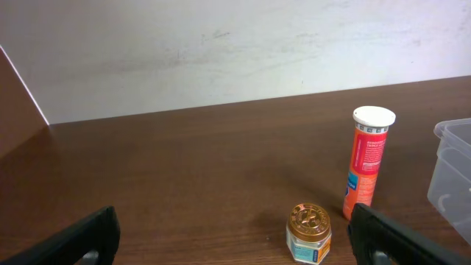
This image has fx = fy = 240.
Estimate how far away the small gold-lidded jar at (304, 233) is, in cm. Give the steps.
True size ≈ 4.2 cm
Opposite edges: (286, 233), (331, 233)
Apparent size = 331 − 286 = 45 px
Distance = focal length × true size ÷ apparent size = 240 × 4.2 ÷ 45 = 22.4 cm
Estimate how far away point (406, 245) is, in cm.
6.5
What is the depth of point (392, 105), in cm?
51.0
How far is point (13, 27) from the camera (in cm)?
56.1
